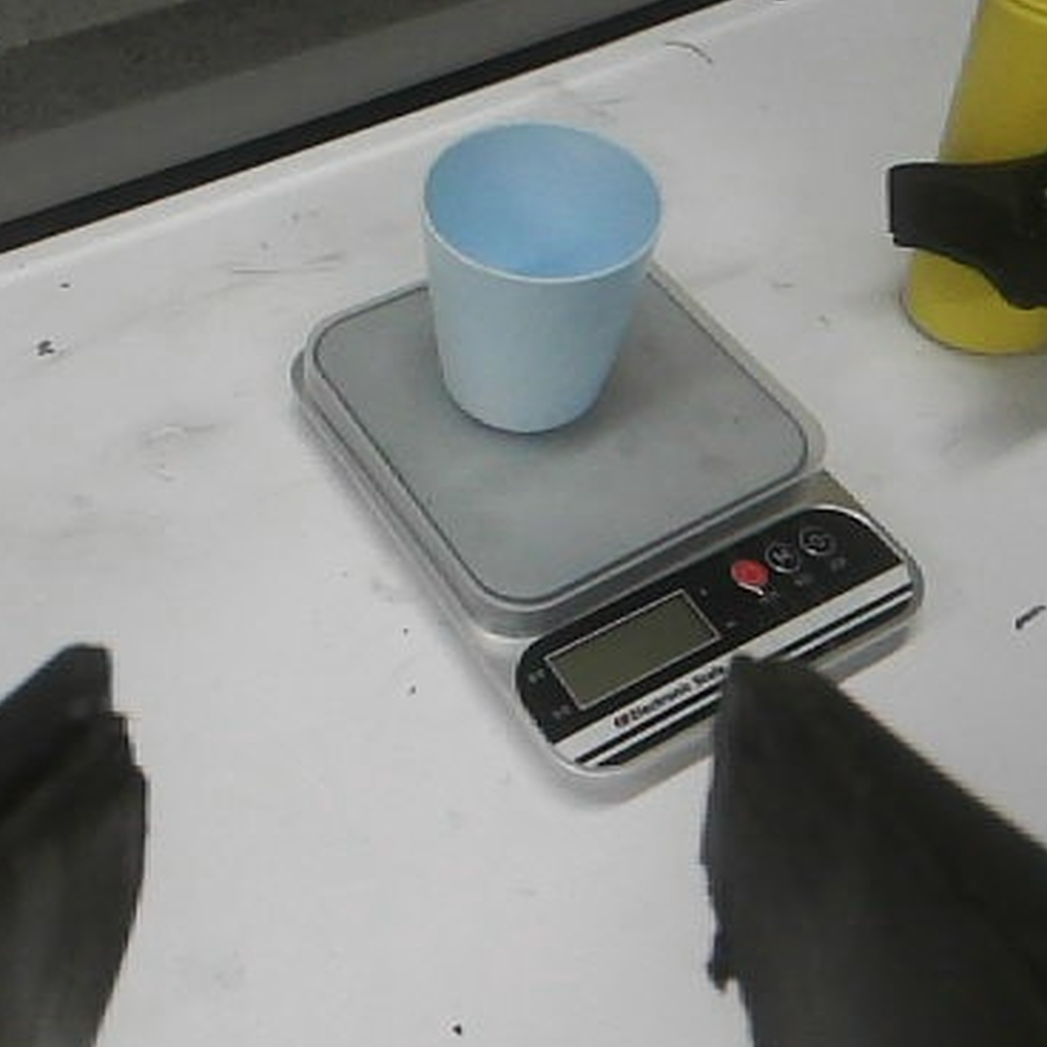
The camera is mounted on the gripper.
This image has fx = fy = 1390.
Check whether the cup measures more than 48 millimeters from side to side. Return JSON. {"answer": true}
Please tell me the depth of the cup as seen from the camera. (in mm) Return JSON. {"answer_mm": 461}
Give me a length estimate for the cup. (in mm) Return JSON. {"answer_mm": 100}
